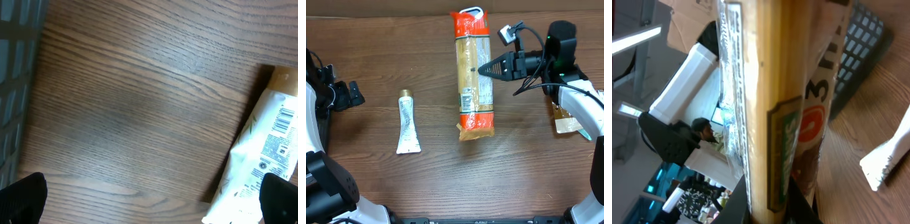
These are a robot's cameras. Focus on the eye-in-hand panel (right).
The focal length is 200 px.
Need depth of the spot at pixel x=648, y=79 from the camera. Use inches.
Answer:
169.2
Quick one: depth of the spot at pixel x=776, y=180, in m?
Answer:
0.064
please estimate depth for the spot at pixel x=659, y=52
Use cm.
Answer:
409.1
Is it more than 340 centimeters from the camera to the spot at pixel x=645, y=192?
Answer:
yes
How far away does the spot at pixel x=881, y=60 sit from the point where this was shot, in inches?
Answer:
20.3
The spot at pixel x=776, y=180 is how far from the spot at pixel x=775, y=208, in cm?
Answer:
1.3
